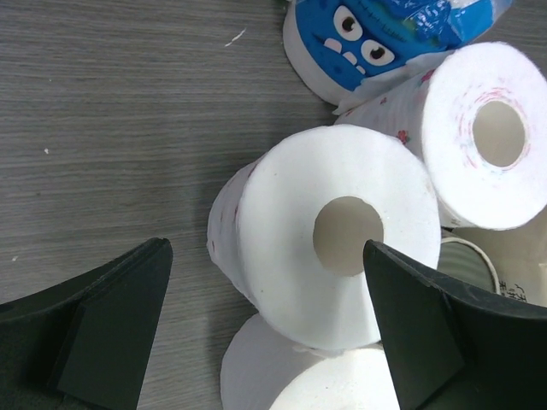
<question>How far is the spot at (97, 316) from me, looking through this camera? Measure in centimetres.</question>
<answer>The spot at (97, 316) appears at a camera distance of 8.8cm.</answer>
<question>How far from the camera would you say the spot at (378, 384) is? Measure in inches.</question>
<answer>The spot at (378, 384) sits 6.8in from the camera.</answer>
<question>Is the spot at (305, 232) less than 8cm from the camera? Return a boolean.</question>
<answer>False</answer>
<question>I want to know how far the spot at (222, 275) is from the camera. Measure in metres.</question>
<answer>Along the camera's viewing axis, the spot at (222, 275) is 0.252m out.</answer>
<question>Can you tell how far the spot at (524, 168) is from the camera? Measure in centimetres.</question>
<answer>Looking through the camera, the spot at (524, 168) is about 19.4cm away.</answer>
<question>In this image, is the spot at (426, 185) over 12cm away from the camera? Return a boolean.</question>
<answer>True</answer>
